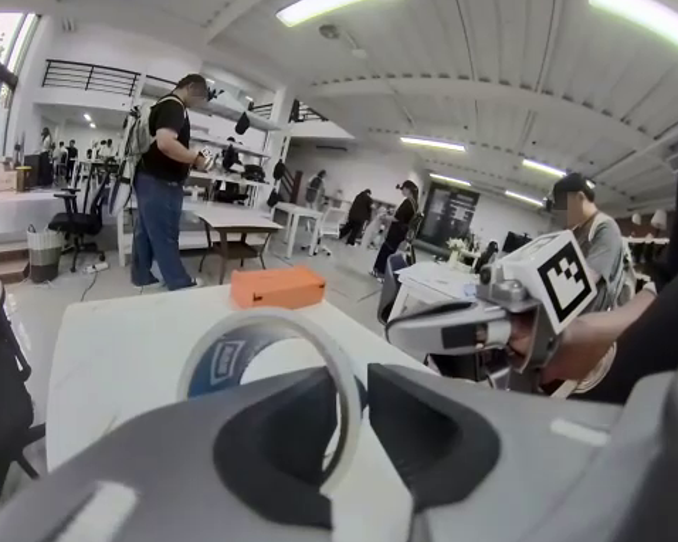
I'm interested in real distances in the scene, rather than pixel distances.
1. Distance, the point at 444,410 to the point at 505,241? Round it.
About 647cm, straight-line.
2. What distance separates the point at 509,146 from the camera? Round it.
About 276cm.
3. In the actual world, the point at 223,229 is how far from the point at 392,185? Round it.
That's roughly 422cm.
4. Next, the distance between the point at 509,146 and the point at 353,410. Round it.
About 454cm.
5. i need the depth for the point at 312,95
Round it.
About 299cm from the camera.
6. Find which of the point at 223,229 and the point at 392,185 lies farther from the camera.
The point at 392,185 is more distant.
